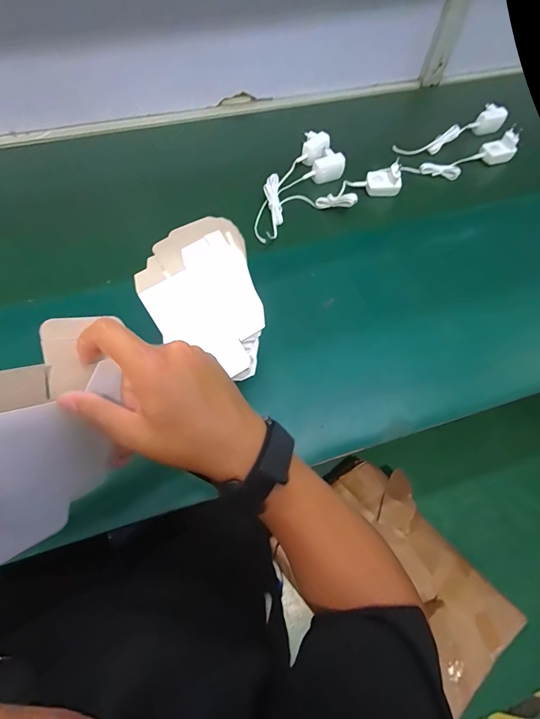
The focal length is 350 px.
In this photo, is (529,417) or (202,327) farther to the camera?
(529,417)

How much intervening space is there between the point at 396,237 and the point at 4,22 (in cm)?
84.2

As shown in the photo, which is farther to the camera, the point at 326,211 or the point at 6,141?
the point at 6,141

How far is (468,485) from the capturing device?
3.784ft

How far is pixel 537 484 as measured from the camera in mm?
1239

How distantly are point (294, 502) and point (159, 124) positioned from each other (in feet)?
2.702

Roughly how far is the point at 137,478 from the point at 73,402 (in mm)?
205

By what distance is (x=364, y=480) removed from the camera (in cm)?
103.1

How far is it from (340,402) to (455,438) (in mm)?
1076

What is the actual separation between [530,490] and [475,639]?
62.1 centimetres

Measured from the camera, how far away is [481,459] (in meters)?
1.333

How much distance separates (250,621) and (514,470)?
125.4cm

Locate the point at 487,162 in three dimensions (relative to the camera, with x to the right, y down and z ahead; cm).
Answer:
(44.5, -40.3, 71.0)

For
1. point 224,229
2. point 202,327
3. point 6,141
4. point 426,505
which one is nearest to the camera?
point 202,327

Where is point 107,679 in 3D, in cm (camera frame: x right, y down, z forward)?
(-21.4, 42.3, 45.7)

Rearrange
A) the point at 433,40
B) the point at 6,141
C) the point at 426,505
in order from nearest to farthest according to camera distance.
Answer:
the point at 6,141 < the point at 433,40 < the point at 426,505

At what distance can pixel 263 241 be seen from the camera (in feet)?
1.929

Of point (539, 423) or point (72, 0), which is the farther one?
point (539, 423)

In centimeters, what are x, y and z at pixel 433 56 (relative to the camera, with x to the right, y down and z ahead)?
(37.9, -70.4, 80.6)

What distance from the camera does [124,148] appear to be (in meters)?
0.738

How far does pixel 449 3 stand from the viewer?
73.0 centimetres

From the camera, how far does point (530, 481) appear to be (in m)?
1.255

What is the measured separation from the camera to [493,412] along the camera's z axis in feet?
4.677
